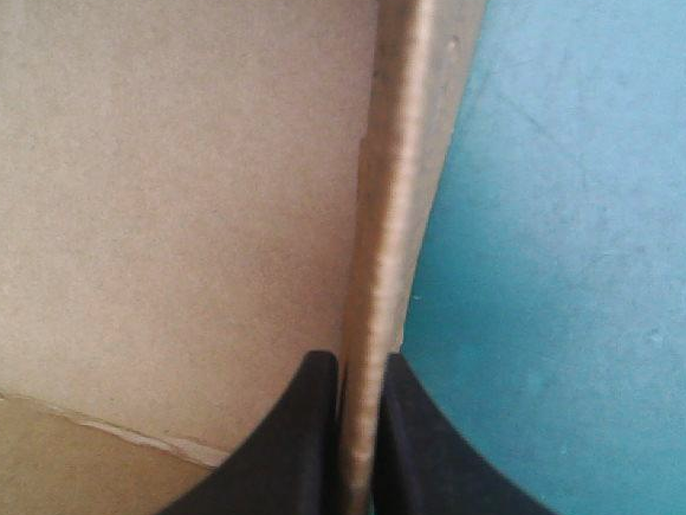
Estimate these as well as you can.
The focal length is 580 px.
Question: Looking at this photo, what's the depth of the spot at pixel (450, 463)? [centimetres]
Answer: Its depth is about 8.0 cm.

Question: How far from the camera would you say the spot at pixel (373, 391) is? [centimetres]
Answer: Roughly 10.1 cm.

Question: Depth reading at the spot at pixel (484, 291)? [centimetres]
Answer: Somewhere near 17.9 cm.

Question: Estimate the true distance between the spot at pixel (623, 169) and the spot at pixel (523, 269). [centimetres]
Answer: I'd say 4.0 cm.

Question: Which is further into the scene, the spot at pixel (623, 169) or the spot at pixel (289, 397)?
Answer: Looks like the spot at pixel (623, 169).

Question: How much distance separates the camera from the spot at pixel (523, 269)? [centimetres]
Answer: That's 17.7 cm.

